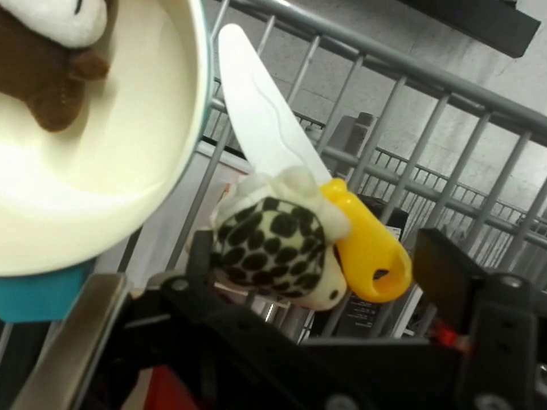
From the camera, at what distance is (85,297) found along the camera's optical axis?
106mm

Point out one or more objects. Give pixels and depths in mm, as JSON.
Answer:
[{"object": "toy knife", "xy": [368, 250], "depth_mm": 163}, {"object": "brown plush", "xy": [16, 63], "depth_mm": 136}]

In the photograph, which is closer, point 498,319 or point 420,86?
point 498,319

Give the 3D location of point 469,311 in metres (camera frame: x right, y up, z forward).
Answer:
(0.060, -0.033, 0.133)

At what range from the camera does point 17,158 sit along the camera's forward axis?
166mm

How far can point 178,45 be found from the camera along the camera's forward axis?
0.144m

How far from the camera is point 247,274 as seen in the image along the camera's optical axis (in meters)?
0.147

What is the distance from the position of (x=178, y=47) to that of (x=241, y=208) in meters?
0.061

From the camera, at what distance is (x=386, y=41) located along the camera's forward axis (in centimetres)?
88.7

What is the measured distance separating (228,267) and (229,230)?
0.013 meters

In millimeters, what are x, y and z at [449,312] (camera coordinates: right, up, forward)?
(57, -35, 141)

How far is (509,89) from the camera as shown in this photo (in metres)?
0.932

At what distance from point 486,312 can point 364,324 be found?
0.668 metres

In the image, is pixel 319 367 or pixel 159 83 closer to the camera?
pixel 319 367

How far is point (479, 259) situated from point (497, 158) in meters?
0.234

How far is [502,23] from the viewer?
80.9 cm

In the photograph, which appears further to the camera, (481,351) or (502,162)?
(502,162)

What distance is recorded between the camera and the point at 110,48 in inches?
6.25
